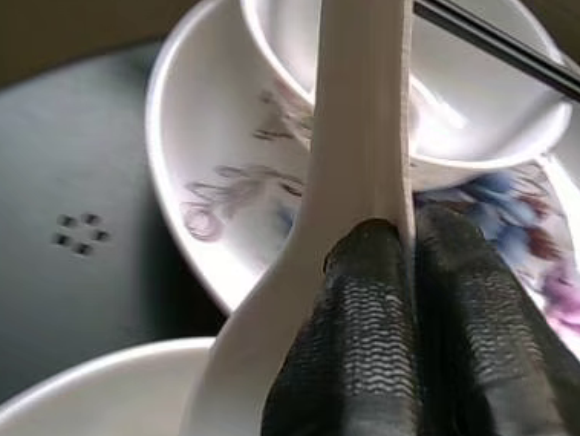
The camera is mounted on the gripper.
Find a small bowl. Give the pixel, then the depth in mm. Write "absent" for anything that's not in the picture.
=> (x=472, y=117), 249 millimeters
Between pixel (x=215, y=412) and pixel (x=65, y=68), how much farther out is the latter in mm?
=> About 120 millimeters.
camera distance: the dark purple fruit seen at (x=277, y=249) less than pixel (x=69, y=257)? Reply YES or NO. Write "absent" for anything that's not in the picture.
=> absent
